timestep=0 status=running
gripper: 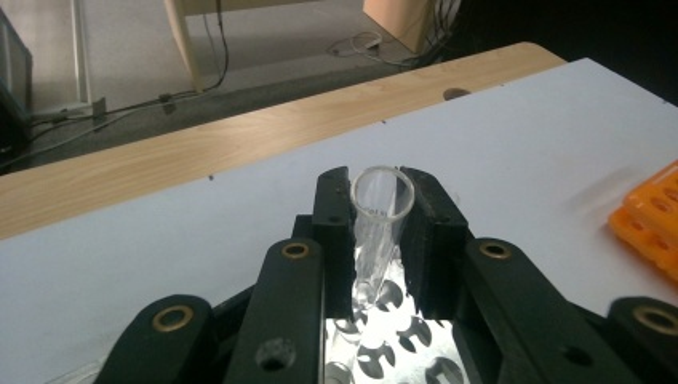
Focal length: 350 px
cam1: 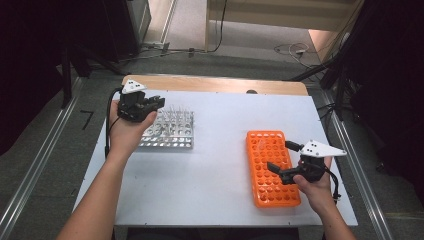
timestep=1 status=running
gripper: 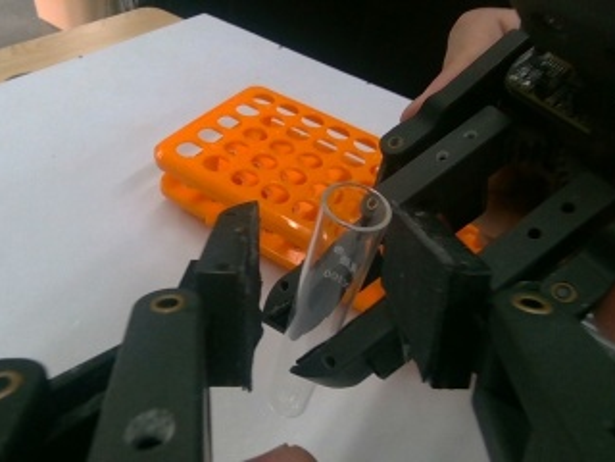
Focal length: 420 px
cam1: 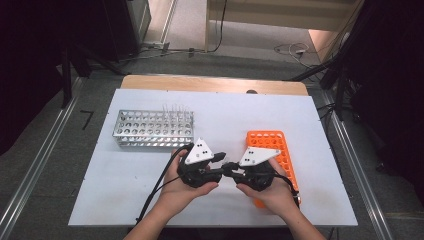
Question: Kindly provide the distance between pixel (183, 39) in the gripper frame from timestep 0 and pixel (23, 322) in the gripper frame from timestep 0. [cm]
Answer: 140.1

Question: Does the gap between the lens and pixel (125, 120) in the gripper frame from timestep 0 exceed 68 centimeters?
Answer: Yes.

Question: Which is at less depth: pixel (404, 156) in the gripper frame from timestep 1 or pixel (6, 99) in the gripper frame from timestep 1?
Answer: pixel (404, 156) in the gripper frame from timestep 1

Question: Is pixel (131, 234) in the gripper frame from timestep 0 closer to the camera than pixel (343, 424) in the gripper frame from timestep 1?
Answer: No.

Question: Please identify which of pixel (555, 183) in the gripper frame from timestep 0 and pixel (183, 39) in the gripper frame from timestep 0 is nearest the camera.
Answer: pixel (555, 183) in the gripper frame from timestep 0

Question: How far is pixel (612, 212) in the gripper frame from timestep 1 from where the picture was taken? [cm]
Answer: 10.7

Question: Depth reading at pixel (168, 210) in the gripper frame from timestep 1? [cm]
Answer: 29.5

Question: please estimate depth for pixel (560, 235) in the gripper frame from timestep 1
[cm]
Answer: 10.4

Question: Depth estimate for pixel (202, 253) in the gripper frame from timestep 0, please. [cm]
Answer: 27.8

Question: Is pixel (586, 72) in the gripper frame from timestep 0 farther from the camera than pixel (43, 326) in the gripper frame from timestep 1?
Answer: Yes.

